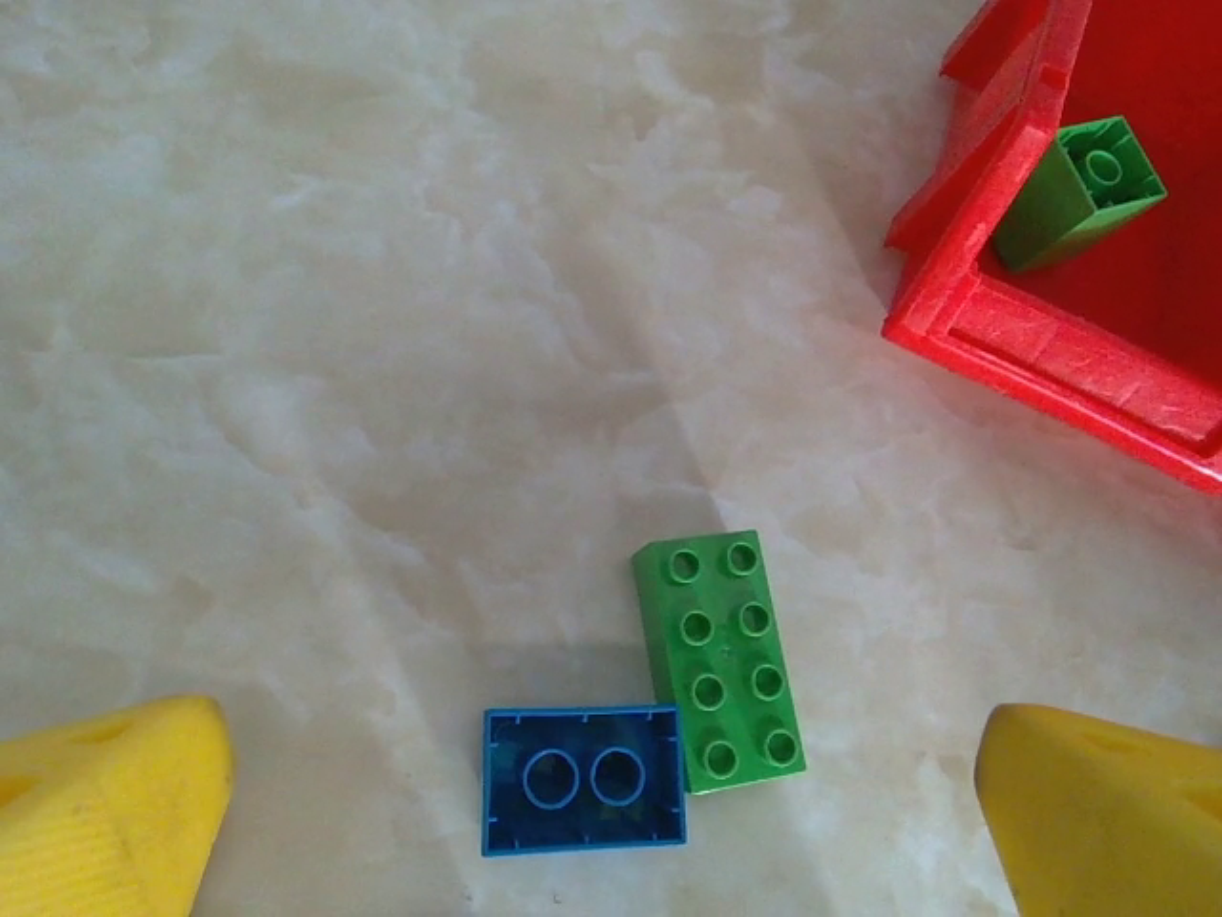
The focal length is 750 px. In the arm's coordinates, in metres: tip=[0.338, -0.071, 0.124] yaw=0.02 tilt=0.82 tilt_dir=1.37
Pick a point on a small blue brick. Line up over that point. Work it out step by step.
Small blue brick: pixel (583, 778)
Spot straight below the gripper: (514, 734)
Offset right in the picture ≈ 0.017 m
Offset up in the picture ≈ -0.009 m
Picture right, in the arm's axes = (cos(yaw), sin(yaw)) = (cos(0.02), sin(0.02)) = (1.000, 0.020)
Picture up, in the arm's axes = (-sin(yaw), cos(yaw)) = (-0.020, 1.000)
Move = offset right × picture right + offset up × picture up = 0.017 × (1.000, 0.020) + (-0.009) × (-0.020, 1.000) = (0.017, -0.009) m
Target = tip + move = (0.338, -0.071) + (0.017, -0.009) = (0.355, -0.080) m
Distance to move = √(0.017² + (-0.009)²) = 0.019 m
Lined up already (within 0.02 m)? 0.019 < 0.02, so yes
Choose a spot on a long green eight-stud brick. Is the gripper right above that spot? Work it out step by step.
Long green eight-stud brick: pixel (718, 661)
Spot straight below the gripper: (514, 734)
Offset right in the picture ≈ 0.051 m
Offset up in the picture ≈ 0.018 m
Picture right, in the arm's axes = (cos(yaw), sin(yaw)) = (cos(0.02), sin(0.02)) = (1.000, 0.020)
Picture up, in the arm's axes = (-sin(yaw), cos(yaw)) = (-0.020, 1.000)
Move = offset right × picture right + offset up × picture up = 0.051 × (1.000, 0.020) + 0.018 × (-0.020, 1.000) = (0.051, 0.019) m
Target = tip + move = (0.338, -0.071) + (0.051, 0.019) = (0.389, -0.052) m
Distance to move = √(0.051² + 0.019²) = 0.054 m
Lined up (within 0.02 m)? 0.054 ≥ 0.02, so no
